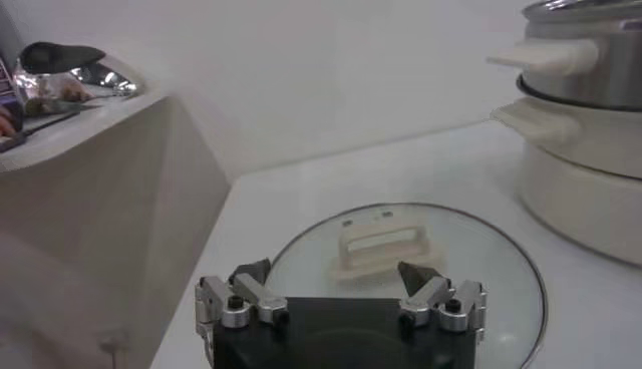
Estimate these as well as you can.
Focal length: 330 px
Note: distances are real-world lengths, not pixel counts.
Give an estimate of the distance between the spot at (306, 216) and the spot at (459, 66). Use a full sentence.
Answer: distance from the spot at (306, 216) to the spot at (459, 66) is roughly 399 millimeters
I'd like the distance from the camera to the spot at (599, 269). Use a full sentence.
Answer: The spot at (599, 269) appears at a camera distance of 302 millimeters.
Estimate how far the spot at (228, 211) lies from the spot at (381, 35) in the physical scene. Use a full sentence.
Answer: The estimated distance from the spot at (228, 211) to the spot at (381, 35) is 403 millimeters.
Estimate the distance from the camera to the spot at (306, 216). Use a full sentence.
Answer: The spot at (306, 216) lies at roughly 488 millimeters from the camera.
Would you say the spot at (228, 211) sits under 300 millimeters away from the camera? Write 1 for yes and 0 for no.
Answer: 0
Which is the more faraway one, the spot at (381, 35) or the spot at (179, 194)? Use a full sentence.
Answer: In this photo, of the spot at (381, 35) and the spot at (179, 194), the more distant one is the spot at (179, 194).
If I drew a straight line from the spot at (324, 128) to the spot at (599, 269), how long would it be? Use a full sentence.
Answer: The straight-line distance between the spot at (324, 128) and the spot at (599, 269) is 471 millimeters.
What's the depth to the spot at (324, 128)? Use a full sentence.
Answer: From the lens, the spot at (324, 128) is about 652 millimeters away.
